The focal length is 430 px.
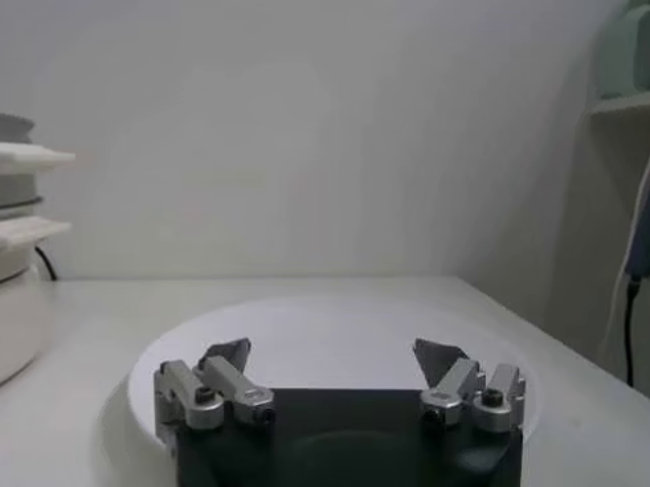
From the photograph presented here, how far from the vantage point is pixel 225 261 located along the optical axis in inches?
27.17

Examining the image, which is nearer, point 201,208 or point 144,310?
point 144,310

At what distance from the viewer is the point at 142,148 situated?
0.643 metres

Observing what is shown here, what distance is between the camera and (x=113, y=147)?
63.9 centimetres

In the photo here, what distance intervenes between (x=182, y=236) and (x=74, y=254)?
16.8cm

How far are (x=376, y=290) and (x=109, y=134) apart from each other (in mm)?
461

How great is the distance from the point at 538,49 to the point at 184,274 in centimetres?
65.9

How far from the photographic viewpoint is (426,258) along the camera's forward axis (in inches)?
28.85

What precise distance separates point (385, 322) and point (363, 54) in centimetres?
40.8

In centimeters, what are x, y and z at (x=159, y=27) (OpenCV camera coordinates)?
(-23.6, -30.8, 60.9)

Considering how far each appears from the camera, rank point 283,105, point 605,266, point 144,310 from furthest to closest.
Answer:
point 605,266 → point 283,105 → point 144,310

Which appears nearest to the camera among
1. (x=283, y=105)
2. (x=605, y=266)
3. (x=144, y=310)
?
(x=144, y=310)

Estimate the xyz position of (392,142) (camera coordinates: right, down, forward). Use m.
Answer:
(0.106, -0.159, 0.685)

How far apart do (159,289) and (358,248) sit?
0.315 m

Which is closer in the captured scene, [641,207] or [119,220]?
[641,207]

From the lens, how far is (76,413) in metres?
0.323

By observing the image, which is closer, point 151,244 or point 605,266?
point 151,244

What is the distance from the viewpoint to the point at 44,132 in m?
0.629

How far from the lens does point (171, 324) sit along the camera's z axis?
0.503m

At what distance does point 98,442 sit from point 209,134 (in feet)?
1.535

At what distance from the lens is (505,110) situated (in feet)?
2.287

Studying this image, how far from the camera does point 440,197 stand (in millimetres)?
715

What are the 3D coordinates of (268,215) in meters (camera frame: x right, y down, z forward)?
(-0.090, -0.045, 0.684)
